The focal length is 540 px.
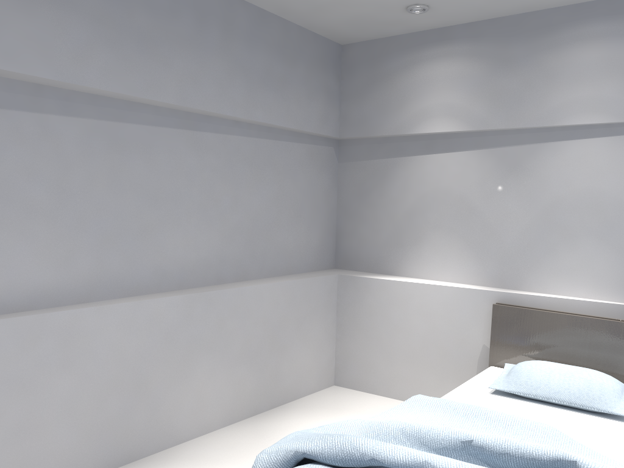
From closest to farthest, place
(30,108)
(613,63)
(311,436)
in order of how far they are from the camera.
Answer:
1. (311,436)
2. (30,108)
3. (613,63)

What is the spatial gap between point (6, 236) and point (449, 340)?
2.84 m

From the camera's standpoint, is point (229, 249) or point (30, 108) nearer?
point (30, 108)

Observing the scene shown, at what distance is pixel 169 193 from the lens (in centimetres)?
325

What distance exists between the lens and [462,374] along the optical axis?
3.80 metres

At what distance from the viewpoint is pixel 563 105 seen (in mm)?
3440

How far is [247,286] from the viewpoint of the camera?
3.56m

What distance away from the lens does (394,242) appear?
169 inches

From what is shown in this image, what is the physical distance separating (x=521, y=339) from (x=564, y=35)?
76.7 inches

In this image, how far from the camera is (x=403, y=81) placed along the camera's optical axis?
4.09 meters

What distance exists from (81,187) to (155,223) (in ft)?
1.64

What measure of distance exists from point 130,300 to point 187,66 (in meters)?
1.37

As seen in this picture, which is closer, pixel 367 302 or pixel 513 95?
pixel 513 95

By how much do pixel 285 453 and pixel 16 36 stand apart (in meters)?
2.10

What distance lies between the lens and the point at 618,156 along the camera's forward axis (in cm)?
331

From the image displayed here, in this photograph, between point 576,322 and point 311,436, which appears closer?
point 311,436

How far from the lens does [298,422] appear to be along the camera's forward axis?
3597 mm

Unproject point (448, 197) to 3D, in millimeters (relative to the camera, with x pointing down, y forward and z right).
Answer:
(-268, 3994, 1011)

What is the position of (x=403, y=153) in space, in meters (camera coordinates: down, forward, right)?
(-0.63, 4.21, 0.71)

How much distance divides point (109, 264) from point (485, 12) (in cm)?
285

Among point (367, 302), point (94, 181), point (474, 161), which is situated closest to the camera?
point (94, 181)

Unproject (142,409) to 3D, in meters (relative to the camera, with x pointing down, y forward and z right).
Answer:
(0.98, 3.03, -0.95)

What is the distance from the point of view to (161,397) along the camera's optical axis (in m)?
3.11
